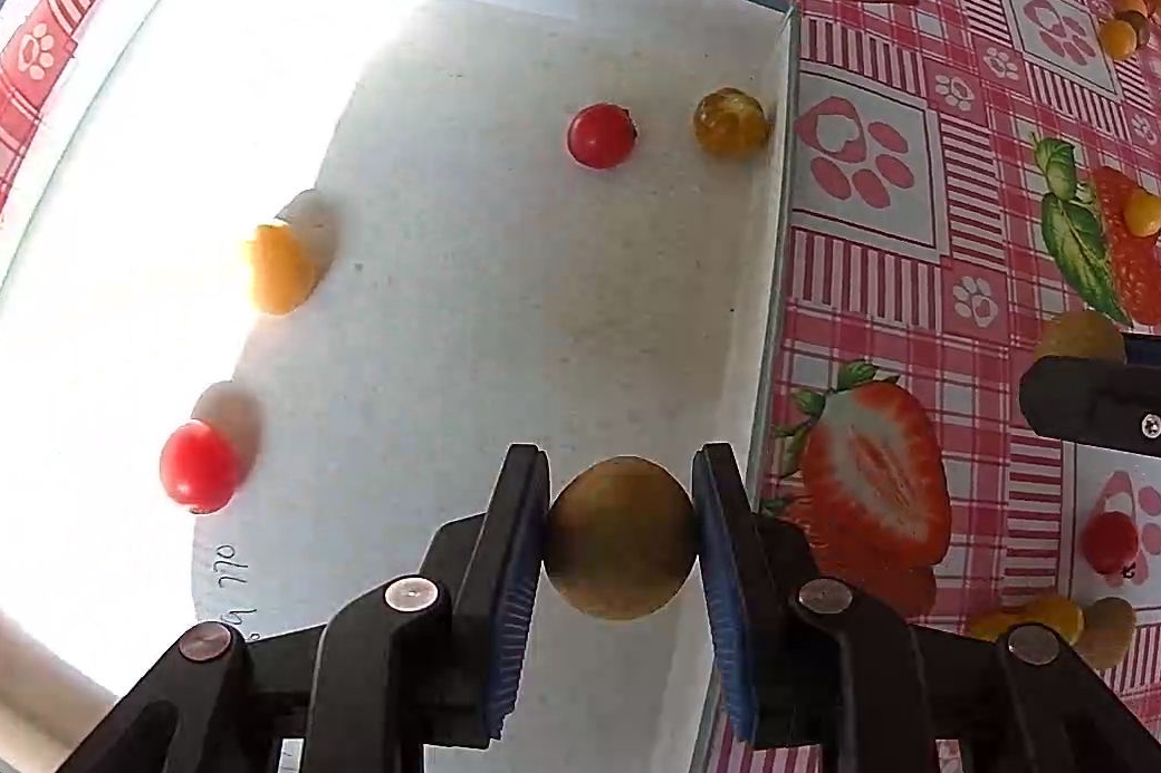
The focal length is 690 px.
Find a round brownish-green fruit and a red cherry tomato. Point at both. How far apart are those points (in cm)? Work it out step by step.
Round brownish-green fruit: at (623, 540), depth ≈ 10.4 cm
Red cherry tomato: at (598, 137), depth ≈ 19.5 cm
Gap across the image ≈ 8.4 cm
Depth gap = 19.5 - 10.4 = 9.1 cm
Straight-line distance = √(gap across the image² + depth gap²) = √(8.4² + 9.1²) = 12.4 cm
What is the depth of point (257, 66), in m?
0.203
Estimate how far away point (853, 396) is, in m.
0.195
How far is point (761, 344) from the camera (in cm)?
16.6
